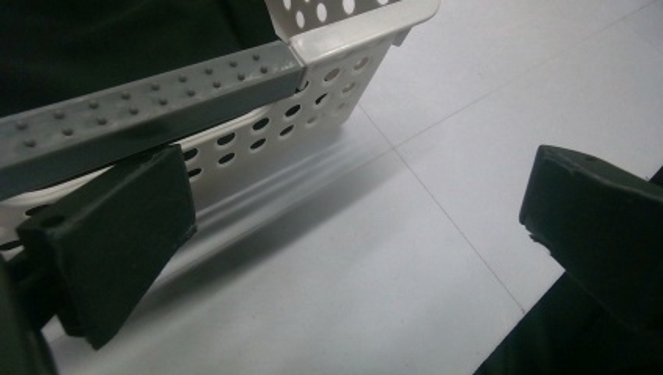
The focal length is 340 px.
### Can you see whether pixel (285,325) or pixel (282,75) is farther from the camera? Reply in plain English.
Pixel (285,325) is farther.

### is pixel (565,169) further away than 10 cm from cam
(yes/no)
no

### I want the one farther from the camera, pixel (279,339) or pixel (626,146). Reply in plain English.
Pixel (626,146), it's more distant.

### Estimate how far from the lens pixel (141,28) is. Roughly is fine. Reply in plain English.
16 cm or so.

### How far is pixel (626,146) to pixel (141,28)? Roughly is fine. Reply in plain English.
Estimated: 31 cm.

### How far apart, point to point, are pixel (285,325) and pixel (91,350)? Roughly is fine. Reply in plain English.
Looks like 7 cm.

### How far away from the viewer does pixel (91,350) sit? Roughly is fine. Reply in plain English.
Roughly 12 cm.

